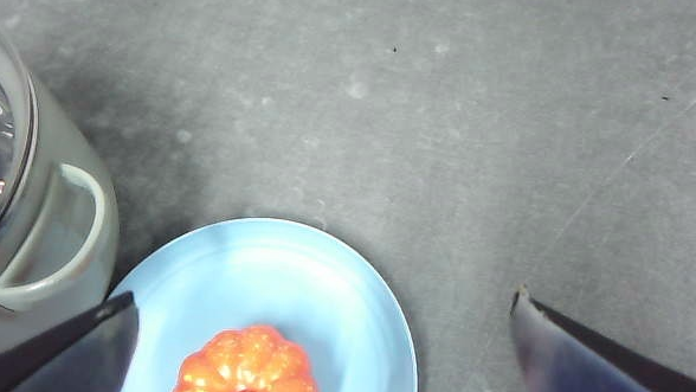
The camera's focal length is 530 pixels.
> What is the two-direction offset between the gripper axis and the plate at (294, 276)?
The gripper should go 2.1 centimetres left and 10.4 centimetres down.
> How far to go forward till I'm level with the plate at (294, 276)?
About 20.2 centimetres along the axis.
